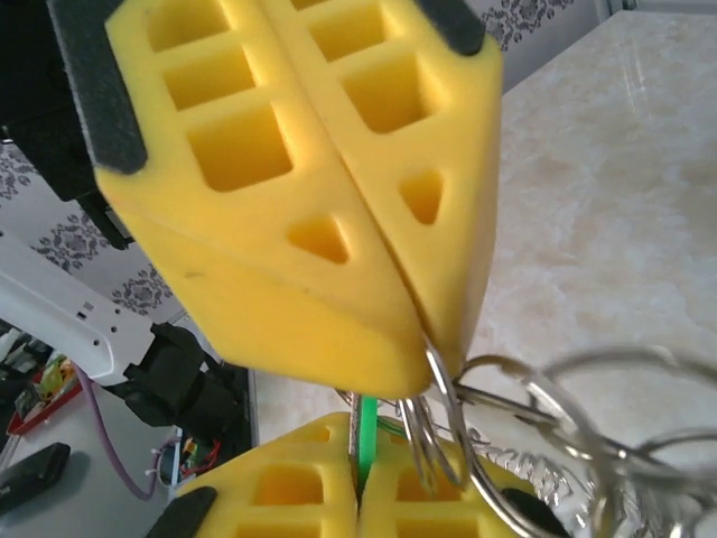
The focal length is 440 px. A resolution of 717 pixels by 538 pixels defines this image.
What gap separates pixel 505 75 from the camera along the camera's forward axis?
2.320 feet

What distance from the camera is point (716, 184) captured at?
374mm

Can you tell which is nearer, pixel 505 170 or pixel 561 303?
pixel 561 303

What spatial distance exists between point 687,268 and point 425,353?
38.8 cm

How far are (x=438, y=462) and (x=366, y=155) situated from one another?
0.051m

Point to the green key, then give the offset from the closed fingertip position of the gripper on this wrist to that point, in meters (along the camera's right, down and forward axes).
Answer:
(366, 420), offset (0.001, -0.010, -0.016)

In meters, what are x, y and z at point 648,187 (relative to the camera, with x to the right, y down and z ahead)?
(0.273, -0.081, 0.412)

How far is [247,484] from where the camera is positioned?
0.213 feet

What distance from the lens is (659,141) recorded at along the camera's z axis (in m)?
0.442

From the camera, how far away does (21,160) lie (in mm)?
610

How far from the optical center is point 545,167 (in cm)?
51.1

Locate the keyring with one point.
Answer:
(422, 433)

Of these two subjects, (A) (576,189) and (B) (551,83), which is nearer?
(A) (576,189)

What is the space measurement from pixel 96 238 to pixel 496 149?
2.524 ft

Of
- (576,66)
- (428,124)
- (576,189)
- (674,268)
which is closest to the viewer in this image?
(428,124)

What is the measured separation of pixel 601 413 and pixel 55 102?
346 mm

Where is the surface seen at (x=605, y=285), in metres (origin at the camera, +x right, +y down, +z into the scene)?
(0.209, 0.010, 0.370)

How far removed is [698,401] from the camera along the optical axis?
280 mm

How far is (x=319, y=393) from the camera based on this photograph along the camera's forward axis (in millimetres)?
471
